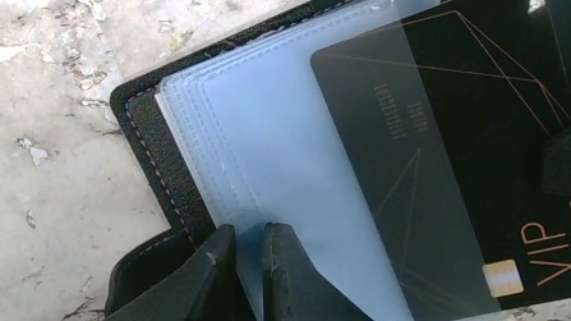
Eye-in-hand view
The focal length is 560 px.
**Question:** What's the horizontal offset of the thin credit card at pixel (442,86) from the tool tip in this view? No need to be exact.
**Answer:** Right: 5 centimetres

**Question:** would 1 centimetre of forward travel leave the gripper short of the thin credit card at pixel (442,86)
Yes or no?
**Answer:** Yes

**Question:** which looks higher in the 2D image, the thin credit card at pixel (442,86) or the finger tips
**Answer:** The thin credit card at pixel (442,86)

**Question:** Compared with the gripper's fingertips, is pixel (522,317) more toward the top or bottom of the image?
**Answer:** Bottom

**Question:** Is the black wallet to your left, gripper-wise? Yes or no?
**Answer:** Yes

